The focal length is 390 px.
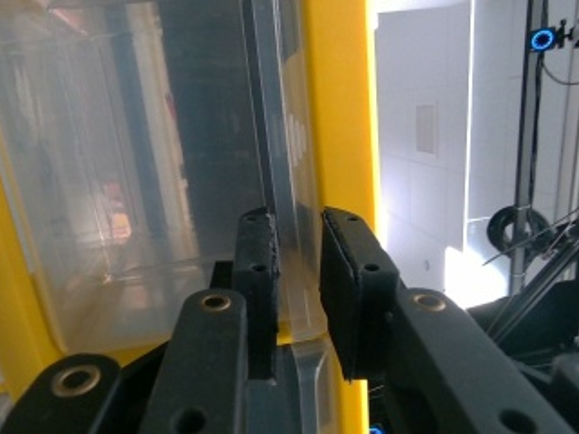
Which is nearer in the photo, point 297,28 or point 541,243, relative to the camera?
point 297,28

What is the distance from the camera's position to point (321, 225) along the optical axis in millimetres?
92

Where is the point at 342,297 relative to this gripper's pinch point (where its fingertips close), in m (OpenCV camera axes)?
(0.009, 0.008, -0.032)

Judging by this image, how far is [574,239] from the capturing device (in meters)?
1.40

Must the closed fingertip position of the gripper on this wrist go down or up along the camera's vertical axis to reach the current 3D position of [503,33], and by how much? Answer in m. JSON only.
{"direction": "up", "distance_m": 0.794}

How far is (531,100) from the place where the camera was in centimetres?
151.8

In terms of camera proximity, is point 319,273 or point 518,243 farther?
point 518,243

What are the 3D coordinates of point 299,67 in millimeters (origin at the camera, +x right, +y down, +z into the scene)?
(2, -31, 83)

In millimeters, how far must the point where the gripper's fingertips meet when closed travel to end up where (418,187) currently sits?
2369

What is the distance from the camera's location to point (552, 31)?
4.427ft

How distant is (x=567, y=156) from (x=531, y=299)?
0.56 metres

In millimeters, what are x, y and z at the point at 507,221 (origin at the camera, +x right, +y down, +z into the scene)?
(954, 20, 1782)

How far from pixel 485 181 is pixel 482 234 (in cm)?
26.7

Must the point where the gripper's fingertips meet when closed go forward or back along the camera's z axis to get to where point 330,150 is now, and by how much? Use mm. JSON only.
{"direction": "back", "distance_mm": 26}

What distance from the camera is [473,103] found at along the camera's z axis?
1.96m

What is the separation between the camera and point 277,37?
0.08 m

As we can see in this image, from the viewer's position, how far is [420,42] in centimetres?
203.9

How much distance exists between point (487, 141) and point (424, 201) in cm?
54.9

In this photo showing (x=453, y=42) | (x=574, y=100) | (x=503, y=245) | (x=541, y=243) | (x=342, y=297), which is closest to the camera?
(x=342, y=297)

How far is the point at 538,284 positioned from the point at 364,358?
1595mm

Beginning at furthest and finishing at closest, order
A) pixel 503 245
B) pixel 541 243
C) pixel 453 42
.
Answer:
pixel 453 42 > pixel 503 245 > pixel 541 243

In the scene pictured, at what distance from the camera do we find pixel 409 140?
2.26m

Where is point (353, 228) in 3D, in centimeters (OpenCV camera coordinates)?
(1.4, 0.3, 8.6)

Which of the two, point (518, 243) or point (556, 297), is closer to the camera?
point (556, 297)

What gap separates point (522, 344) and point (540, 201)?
58.9 cm

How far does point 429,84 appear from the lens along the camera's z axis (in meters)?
2.10

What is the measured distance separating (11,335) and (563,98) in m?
1.79
